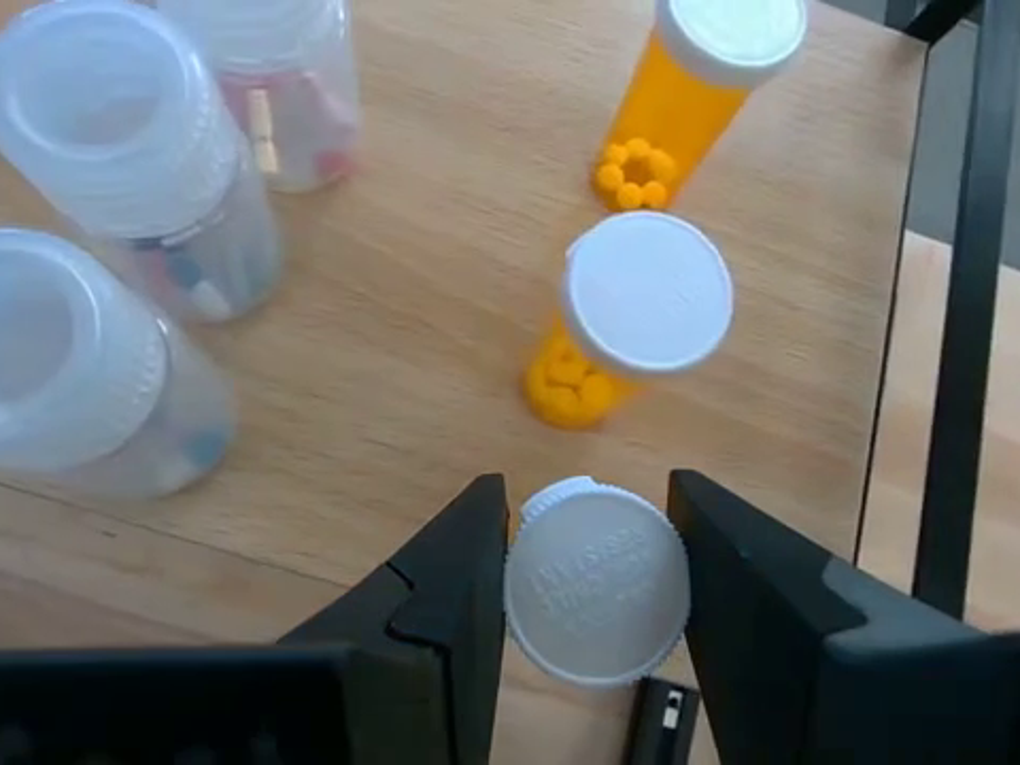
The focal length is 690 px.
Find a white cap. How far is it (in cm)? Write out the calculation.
Location: (596, 564)
Endpoints: (566, 678), (628, 492)
Size in the image = √((628 − 566)² + (678 − 492)²) = 196 px
Real size ≈ 2.5 cm
Distance = focal length × real size / size in the image = 690 × 2.5 / 196 = 8.8 cm
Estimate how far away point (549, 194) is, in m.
0.17
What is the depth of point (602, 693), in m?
0.29
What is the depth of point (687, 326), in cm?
10.3
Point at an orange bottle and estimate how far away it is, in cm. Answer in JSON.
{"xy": [719, 43], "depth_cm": 11.8}
